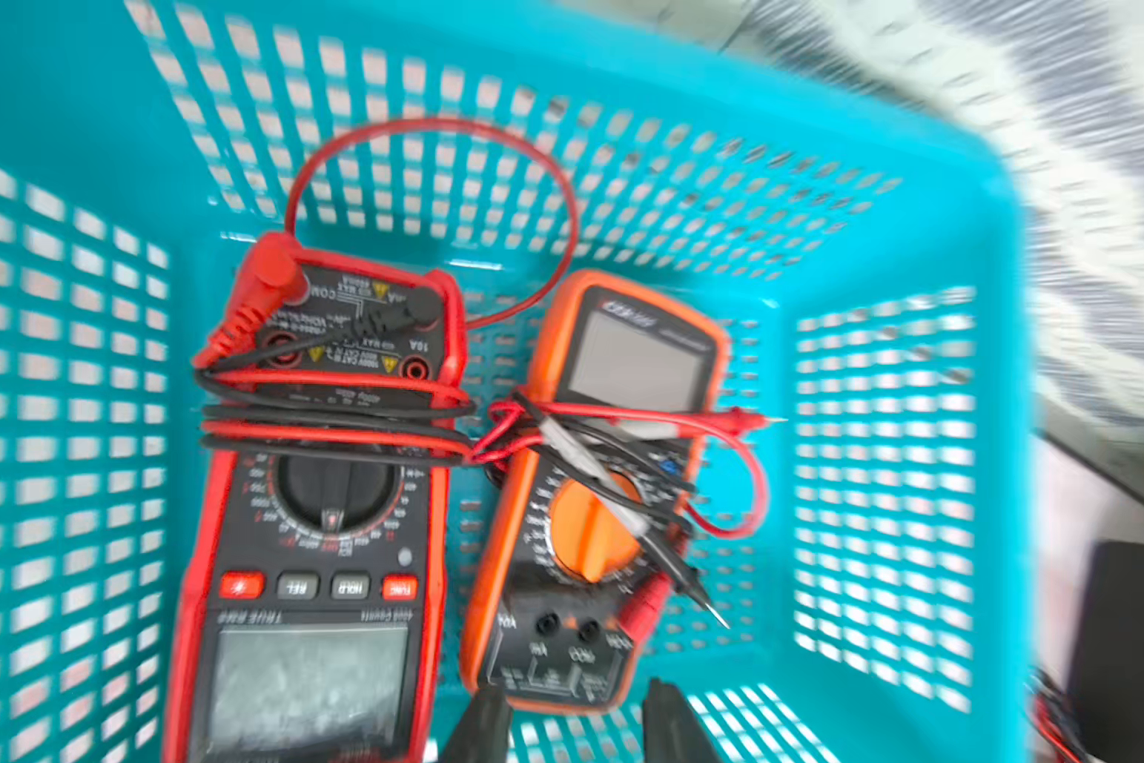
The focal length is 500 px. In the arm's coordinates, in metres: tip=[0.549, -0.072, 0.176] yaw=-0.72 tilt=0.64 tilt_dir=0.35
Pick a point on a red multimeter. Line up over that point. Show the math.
Red multimeter: at (313, 531)
Going straight down, the gripper lands at: (486, 594)
Gap right in the picture ≈ -0.059 m
Gap up in the picture ≈ 0.027 m
Picture right, in the arm's axes = (cos(yaw), sin(yaw)) = (cos(-0.72), sin(-0.72)) = (0.752, -0.659)
Picture up, in the arm's axes = (-sin(yaw), cos(yaw)) = (0.659, 0.752)
Move = gap right × picture right + gap up × picture up = -0.059 × (0.752, -0.659) + 0.027 × (0.659, 0.752) = (-0.027, 0.059) m
Goal = tip + move = (0.549, -0.072) + (-0.027, 0.059) = (0.522, -0.013) m
Length of the move = √((-0.027)² + 0.059²) = 0.065 m
Already lined up (within 0.02 m)? 0.065 ≥ 0.02, so no
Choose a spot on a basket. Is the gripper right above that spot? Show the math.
Basket: at (1003, 462)
Going straight down, the gripper lands at: (486, 594)
Gap right in the picture ≈ 0.189 m
Gap up in the picture ≈ 0.047 m
Picture right, in the arm's axes = (cos(yaw), sin(yaw)) = (cos(-0.72), sin(-0.72)) = (0.752, -0.659)
Picture up, in the arm's axes = (-sin(yaw), cos(yaw)) = (0.659, 0.752)
Move = gap right × picture right + gap up × picture up = 0.189 × (0.752, -0.659) + 0.047 × (0.659, 0.752) = (0.173, -0.089) m
Goal = tip + move = (0.549, -0.072) + (0.173, -0.089) = (0.722, -0.161) m
Length of the move = √(0.173² + (-0.089)²) = 0.195 m
Lined up (within 0.02 m)? 0.195 ≥ 0.02, so no
